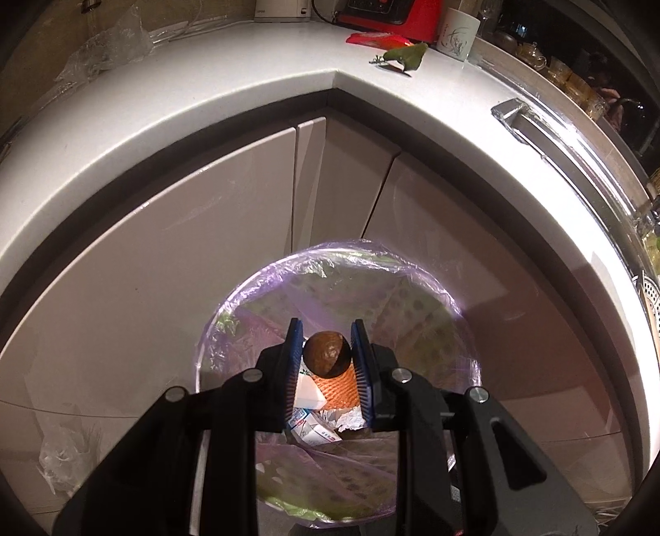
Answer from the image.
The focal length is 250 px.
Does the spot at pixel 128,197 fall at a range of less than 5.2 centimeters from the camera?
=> No
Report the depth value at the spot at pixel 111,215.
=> 12.4 centimeters
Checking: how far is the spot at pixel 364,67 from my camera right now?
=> 17.9 centimeters
